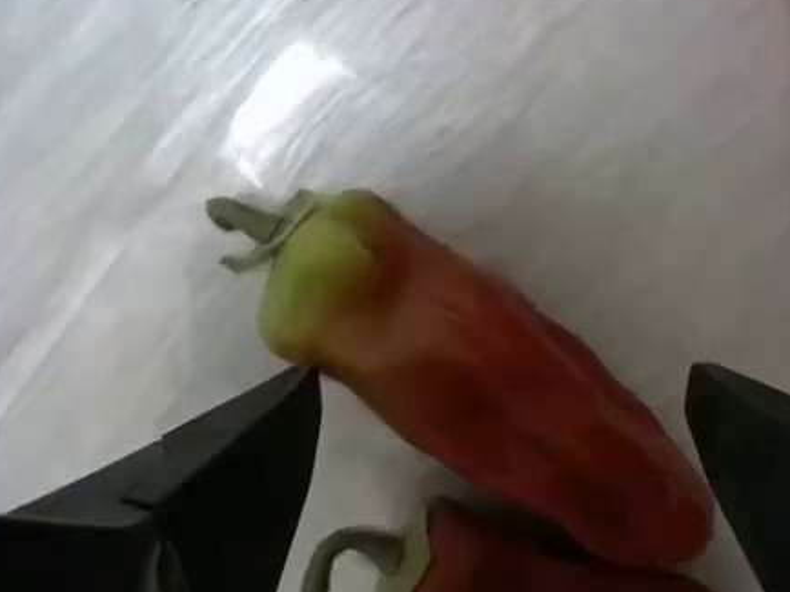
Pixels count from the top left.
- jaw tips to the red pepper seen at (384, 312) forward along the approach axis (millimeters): 5
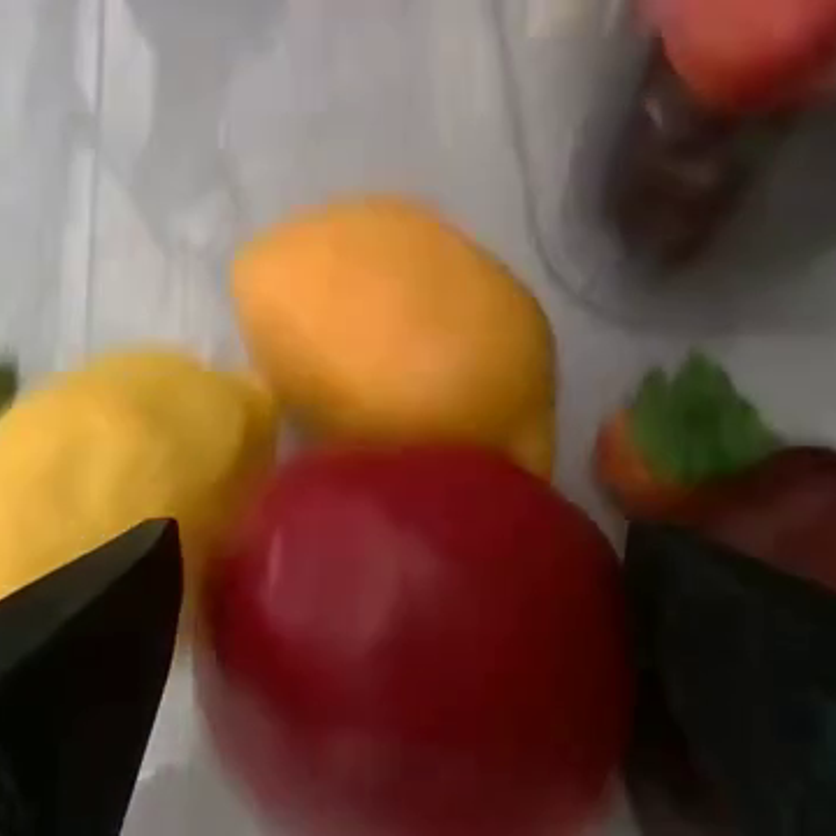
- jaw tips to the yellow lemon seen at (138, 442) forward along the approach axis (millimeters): 15
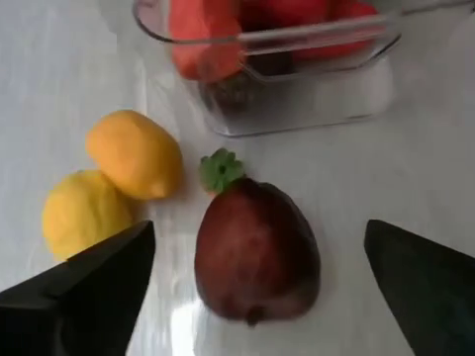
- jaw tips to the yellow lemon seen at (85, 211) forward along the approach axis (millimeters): 70
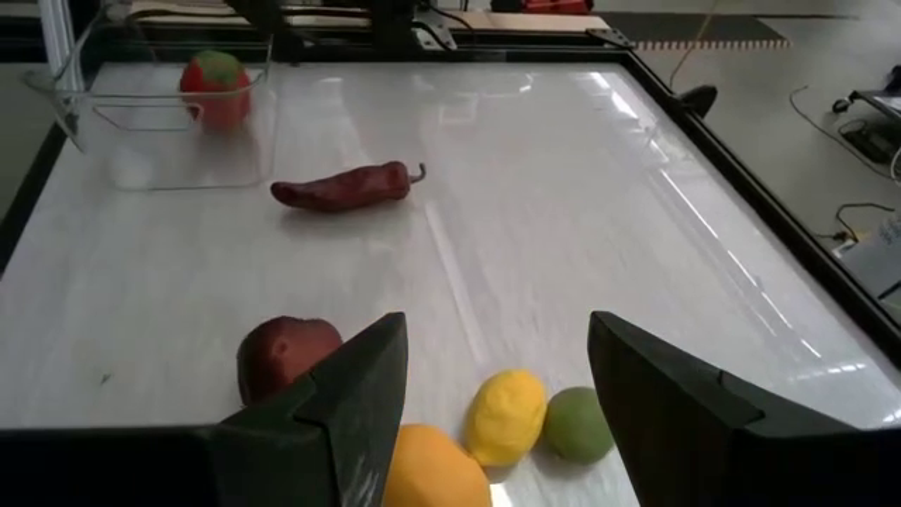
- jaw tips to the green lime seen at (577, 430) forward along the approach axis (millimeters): 148
